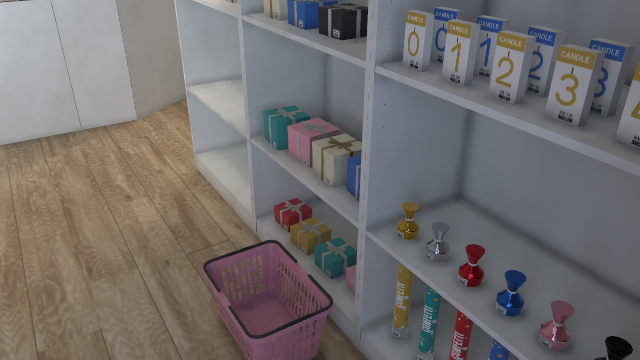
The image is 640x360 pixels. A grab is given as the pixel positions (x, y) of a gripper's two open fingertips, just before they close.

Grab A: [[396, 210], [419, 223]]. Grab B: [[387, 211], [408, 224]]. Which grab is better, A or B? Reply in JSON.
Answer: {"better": "A", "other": "slips"}

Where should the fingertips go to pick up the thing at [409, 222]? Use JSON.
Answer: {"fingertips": [[397, 215], [421, 218]]}

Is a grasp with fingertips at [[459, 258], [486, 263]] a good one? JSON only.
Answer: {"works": true}

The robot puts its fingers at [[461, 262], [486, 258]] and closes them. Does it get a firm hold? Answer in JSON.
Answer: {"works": true}

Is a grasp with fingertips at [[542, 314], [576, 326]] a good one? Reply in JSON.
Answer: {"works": true}

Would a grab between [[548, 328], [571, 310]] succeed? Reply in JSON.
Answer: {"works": true}

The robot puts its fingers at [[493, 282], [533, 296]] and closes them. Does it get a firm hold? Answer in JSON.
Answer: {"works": true}

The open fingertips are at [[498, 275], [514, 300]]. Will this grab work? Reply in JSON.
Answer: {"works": true}

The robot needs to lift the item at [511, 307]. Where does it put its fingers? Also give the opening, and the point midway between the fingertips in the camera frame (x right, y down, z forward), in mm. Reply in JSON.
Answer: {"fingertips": [[498, 284], [528, 292]], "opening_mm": 64, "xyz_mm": [442, 247, 1142]}

